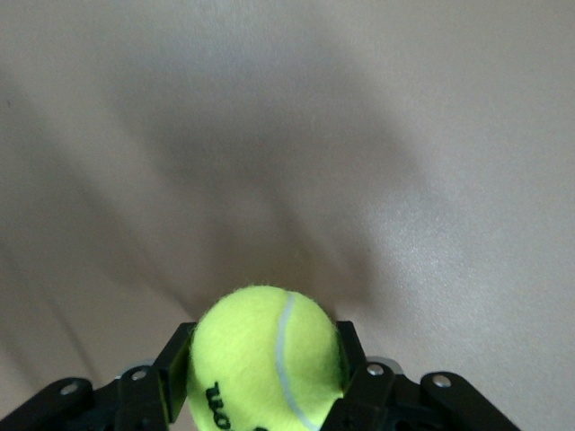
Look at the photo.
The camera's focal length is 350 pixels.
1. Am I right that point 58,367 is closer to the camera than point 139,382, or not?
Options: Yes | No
No
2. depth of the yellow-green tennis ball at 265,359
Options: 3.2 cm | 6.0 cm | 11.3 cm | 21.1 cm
11.3 cm
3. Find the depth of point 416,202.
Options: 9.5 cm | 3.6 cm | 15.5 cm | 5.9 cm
15.5 cm
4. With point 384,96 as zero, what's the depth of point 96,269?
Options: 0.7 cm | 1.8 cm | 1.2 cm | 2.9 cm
2.9 cm
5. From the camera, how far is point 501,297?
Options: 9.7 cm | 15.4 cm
15.4 cm
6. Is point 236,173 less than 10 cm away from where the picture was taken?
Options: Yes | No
No
